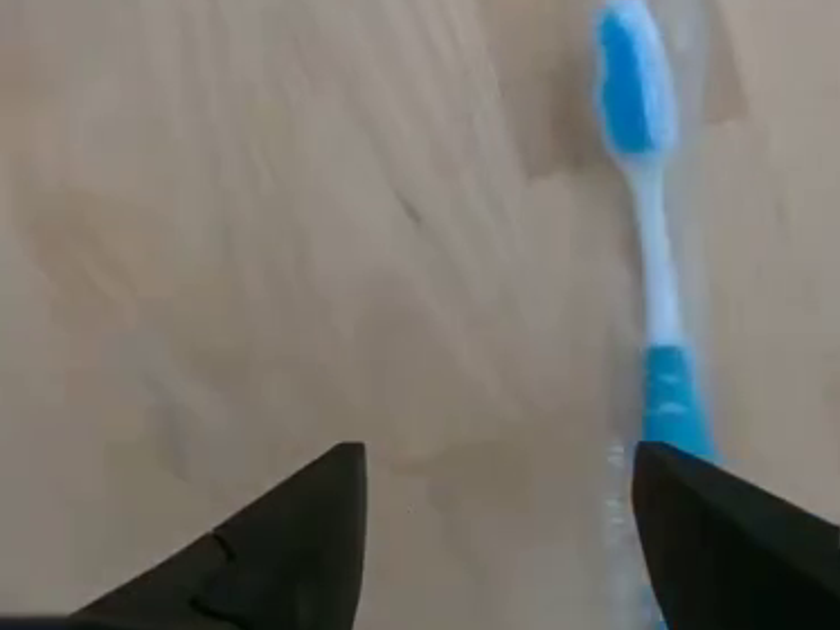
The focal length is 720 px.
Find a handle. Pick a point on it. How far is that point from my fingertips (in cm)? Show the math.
Where the fingertips would meet: pixel (499, 467), depth ≈ 10.9 cm
Handle: pixel (674, 412), depth ≈ 14.4 cm
Forward = object depth - fingertip depth = 14.4 - 10.9 = 3.5 cm
Right of the fingertips ≈ 3.8 cm
Down from the fingertips ≈ -0.5 cm
Straight-line distance = √(forward² + right² + down²) = √(3.5² + 3.8² + (-0.5)²) = 5.2 cm
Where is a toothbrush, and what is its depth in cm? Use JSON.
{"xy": [633, 86], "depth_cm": 14.1}
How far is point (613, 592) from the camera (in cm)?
14.5
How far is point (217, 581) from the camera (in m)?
0.06
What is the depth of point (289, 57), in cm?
13.8
